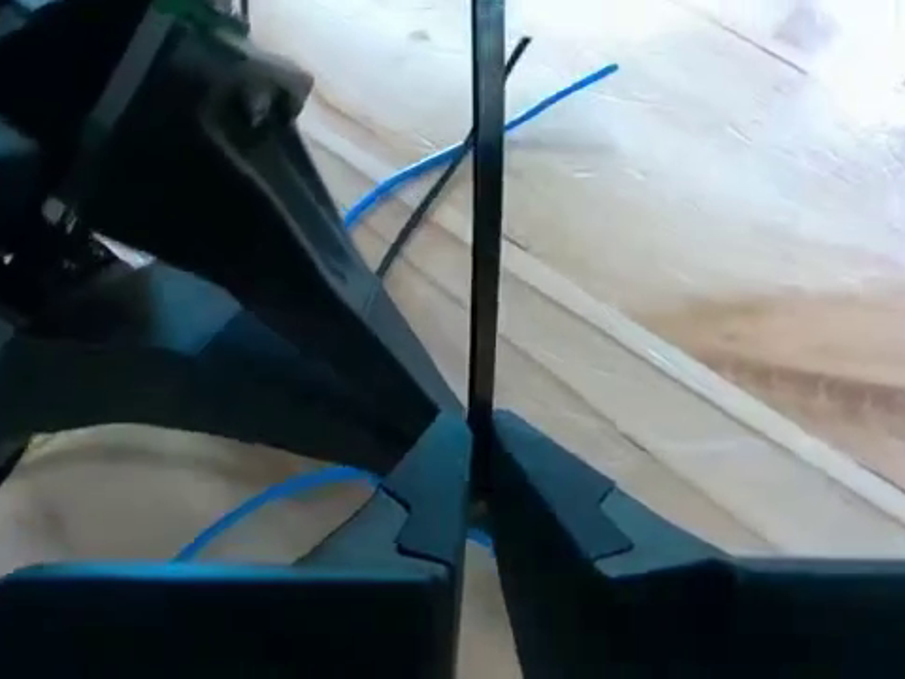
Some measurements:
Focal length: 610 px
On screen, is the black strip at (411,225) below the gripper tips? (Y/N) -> N
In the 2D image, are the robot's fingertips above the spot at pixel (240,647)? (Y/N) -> Y
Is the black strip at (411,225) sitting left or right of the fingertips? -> left
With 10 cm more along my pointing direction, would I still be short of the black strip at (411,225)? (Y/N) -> N
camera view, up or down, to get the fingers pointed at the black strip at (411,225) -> up
